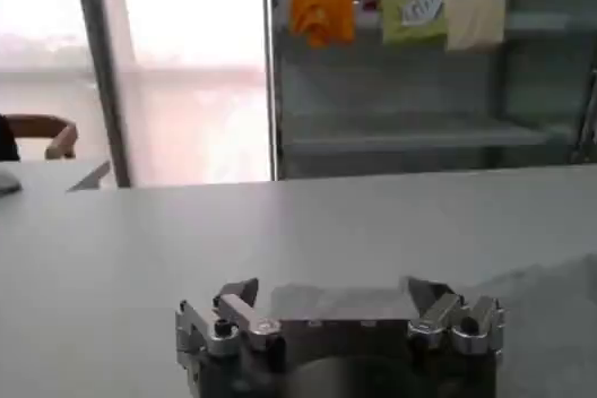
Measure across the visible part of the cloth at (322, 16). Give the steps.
Real size ≈ 17.7 cm
Endpoints: (291, 16), (354, 16)
Size in pixels = 354 − 291 = 63 px
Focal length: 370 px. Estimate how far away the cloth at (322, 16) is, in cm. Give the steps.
Distance = focal length × real size / size in pixels = 370 × 17.7 / 63 = 104.0 cm
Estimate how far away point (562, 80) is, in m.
1.21
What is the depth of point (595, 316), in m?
0.30
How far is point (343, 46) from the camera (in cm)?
142.6
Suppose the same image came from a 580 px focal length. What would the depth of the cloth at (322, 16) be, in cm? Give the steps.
Distance = focal length × real size / size in pixels = 580 × 17.7 / 63 = 163.0 cm
